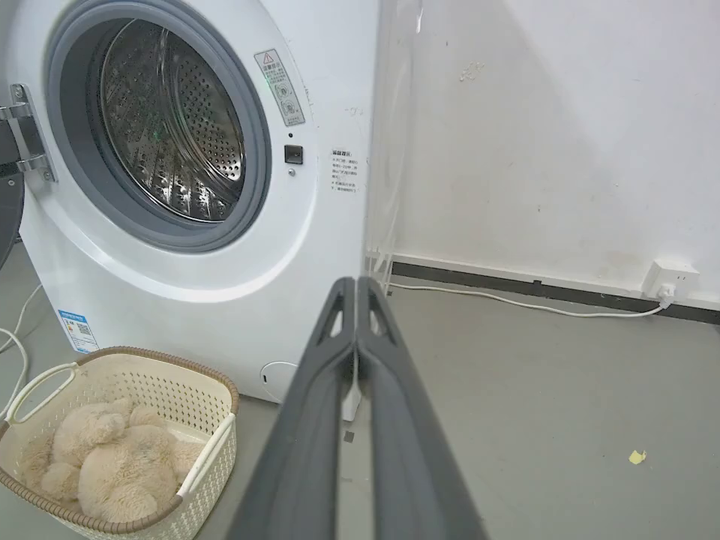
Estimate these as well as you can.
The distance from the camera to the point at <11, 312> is 87.9 cm.
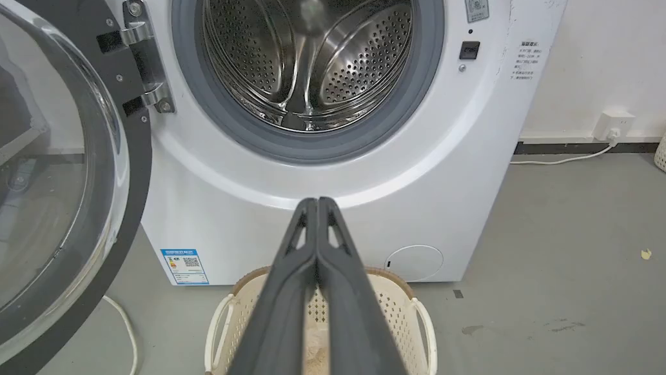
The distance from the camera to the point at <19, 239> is 28.2 cm.
